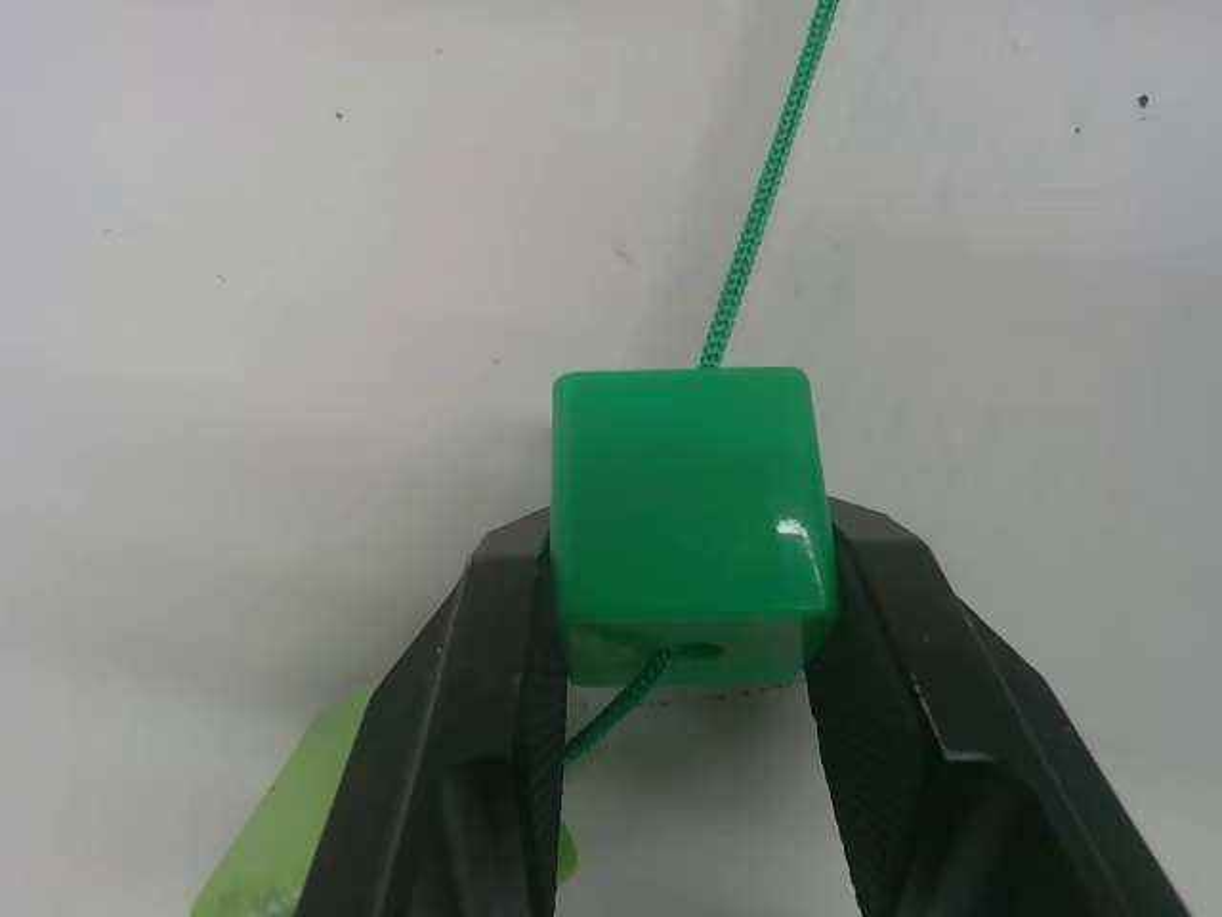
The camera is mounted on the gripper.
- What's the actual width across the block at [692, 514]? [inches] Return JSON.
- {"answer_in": 1.1}
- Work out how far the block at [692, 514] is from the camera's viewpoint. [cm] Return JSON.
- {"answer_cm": 7.5}
